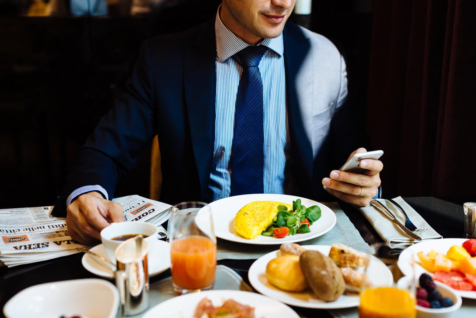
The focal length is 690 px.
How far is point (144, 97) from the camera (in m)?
1.887
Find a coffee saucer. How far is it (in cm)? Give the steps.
Location: (153, 259)
Edges: (83, 264), (169, 256)
Size in the image = sqrt((169 - 83)^2 + (264 - 256)^2) = 86 px
True size: about 15.8 cm
Distance = focal length * true size / size in the image = 690 * 15.8 / 86 = 126.8 cm
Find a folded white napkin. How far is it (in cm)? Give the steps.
Location: (393, 227)
Edges: (359, 208), (441, 237)
Size in the image = sqrt((441 - 359)^2 + (237 - 208)^2) = 87 px
True size: about 18.1 cm
Distance = focal length * true size / size in the image = 690 * 18.1 / 87 = 143.6 cm
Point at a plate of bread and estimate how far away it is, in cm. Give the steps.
Location: (316, 274)
Edges: (248, 274), (392, 276)
Size in the image = sqrt((392 - 248)^2 + (276 - 274)^2) = 144 px
True size: about 23.9 cm
Distance = focal length * true size / size in the image = 690 * 23.9 / 144 = 114.5 cm
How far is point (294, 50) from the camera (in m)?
1.957
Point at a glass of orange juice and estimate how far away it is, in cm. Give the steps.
Location: (192, 247)
Edges: (190, 202), (193, 291)
Size in the image = sqrt((193 - 190)^2 + (291 - 202)^2) = 89 px
True size: about 14.8 cm
Distance = focal length * true size / size in the image = 690 * 14.8 / 89 = 114.7 cm
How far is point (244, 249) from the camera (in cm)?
135.2
